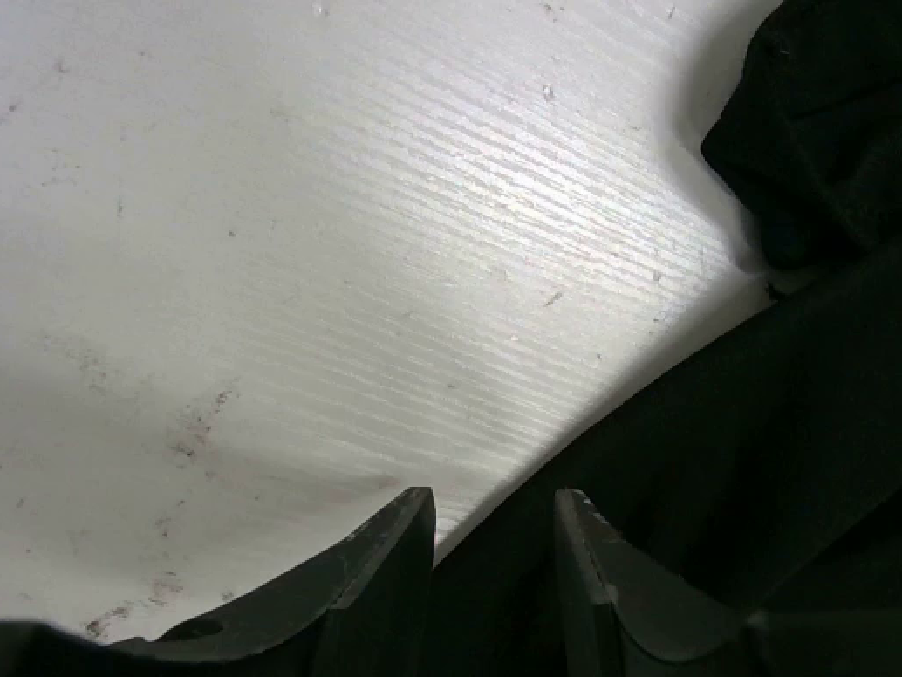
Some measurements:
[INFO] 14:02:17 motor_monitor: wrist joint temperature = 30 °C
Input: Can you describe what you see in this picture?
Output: I see a scuffed, white, wood-grained surface with black fabric lying across its right side, and my dark gripper jaws at the bottom of the view.
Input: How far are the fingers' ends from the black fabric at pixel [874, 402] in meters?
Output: 0.111
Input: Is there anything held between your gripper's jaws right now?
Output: No, my jaws are open and don't appear to be gripping anything.
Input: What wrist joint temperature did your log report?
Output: 30 °C
